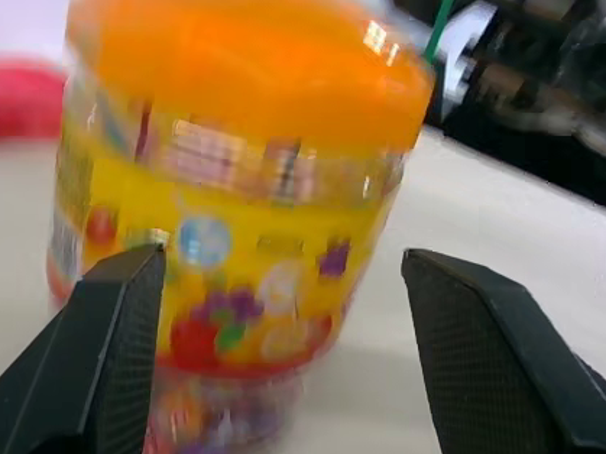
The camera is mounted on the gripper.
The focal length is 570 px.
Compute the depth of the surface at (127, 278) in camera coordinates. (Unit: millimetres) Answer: Around 76 millimetres.
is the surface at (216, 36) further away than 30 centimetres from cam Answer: Nope.
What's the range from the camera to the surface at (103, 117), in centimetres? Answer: Around 17.5 centimetres.
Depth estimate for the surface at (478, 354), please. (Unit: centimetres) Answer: Around 7.7 centimetres.
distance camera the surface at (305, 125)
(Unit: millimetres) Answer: Around 166 millimetres.
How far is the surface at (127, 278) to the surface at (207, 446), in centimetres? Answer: Around 18.3 centimetres.
